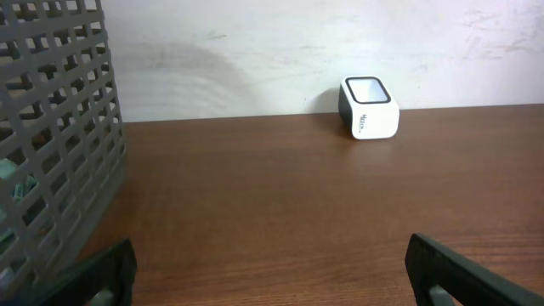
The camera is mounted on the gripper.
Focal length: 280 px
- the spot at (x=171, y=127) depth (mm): 588
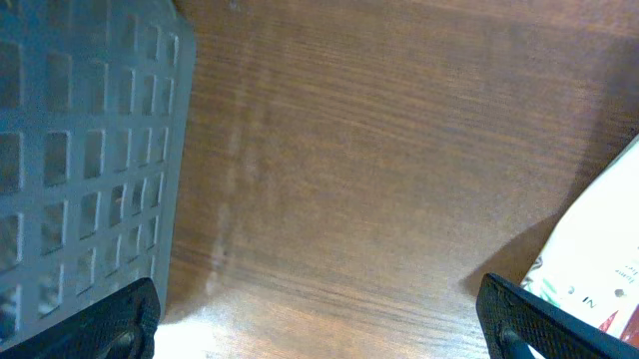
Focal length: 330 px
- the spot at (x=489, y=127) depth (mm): 254
